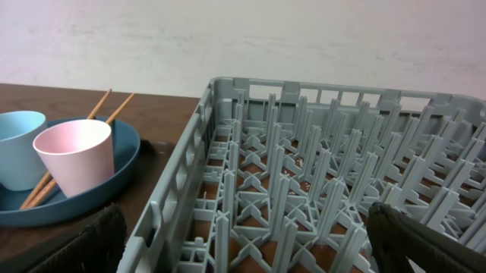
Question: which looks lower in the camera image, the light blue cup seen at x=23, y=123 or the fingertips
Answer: the fingertips

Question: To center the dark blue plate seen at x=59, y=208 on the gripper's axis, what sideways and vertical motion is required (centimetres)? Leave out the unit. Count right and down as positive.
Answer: (-18.7, 10.2)

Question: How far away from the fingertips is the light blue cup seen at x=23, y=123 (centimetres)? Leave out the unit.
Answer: 35.9

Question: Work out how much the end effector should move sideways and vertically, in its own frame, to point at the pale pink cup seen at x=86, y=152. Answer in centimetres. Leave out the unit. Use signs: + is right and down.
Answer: (-16.5, 5.3)

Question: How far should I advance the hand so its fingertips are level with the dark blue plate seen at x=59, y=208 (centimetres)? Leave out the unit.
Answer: 12.3

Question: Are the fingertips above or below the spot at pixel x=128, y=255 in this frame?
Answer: above

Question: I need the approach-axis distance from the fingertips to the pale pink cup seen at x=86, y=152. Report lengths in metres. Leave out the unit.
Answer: 0.157

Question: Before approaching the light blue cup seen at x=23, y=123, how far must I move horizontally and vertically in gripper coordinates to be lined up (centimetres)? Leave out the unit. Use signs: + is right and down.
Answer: (-28.1, 4.6)

